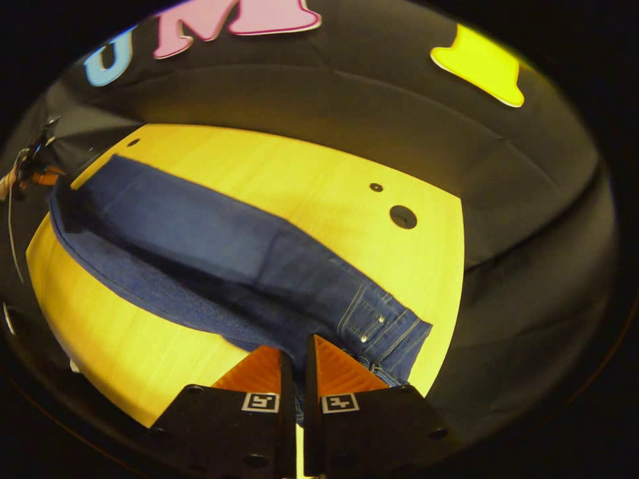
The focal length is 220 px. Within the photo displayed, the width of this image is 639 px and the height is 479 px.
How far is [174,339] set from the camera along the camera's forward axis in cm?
20.0

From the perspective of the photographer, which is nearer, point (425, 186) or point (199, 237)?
point (199, 237)

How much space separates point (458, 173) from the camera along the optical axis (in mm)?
346

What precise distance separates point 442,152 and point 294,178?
288 mm

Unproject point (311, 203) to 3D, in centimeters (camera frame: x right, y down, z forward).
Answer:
(-1.3, -6.6, 34.2)

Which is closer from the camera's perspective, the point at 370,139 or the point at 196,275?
the point at 196,275

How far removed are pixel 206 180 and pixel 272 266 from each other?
0.783ft

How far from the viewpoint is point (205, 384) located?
0.579 feet

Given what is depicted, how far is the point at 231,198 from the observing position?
1.052ft

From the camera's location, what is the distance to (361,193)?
368 millimetres

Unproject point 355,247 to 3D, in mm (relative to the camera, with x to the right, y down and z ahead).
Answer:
(53, 14, 309)

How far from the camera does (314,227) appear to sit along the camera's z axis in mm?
320

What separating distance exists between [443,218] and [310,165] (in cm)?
28.4

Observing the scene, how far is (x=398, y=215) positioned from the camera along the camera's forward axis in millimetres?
352

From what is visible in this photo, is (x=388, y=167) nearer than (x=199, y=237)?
No

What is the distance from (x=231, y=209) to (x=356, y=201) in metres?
0.207

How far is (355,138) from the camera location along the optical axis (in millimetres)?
375

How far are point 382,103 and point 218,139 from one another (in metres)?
0.379

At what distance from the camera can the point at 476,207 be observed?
1.303 feet

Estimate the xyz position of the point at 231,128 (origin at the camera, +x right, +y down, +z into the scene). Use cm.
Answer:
(-21.8, -32.9, 44.7)

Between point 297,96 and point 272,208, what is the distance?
0.245 metres
